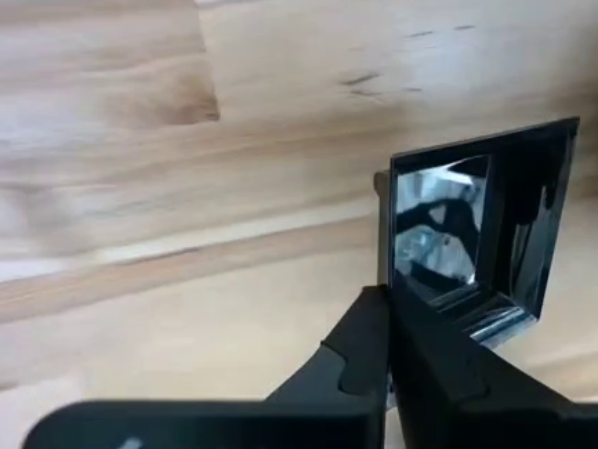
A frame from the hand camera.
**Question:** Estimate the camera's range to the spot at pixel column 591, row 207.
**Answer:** 7.4 in.

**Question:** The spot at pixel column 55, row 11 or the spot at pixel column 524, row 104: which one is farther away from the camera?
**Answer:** The spot at pixel column 524, row 104.

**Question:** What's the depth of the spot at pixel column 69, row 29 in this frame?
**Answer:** 5.8 in.

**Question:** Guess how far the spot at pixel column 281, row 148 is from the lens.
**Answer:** 6.5 in.

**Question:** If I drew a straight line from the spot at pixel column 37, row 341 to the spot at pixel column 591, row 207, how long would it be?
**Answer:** 9.3 in.

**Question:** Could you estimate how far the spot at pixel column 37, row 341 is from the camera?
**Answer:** 7.2 in.

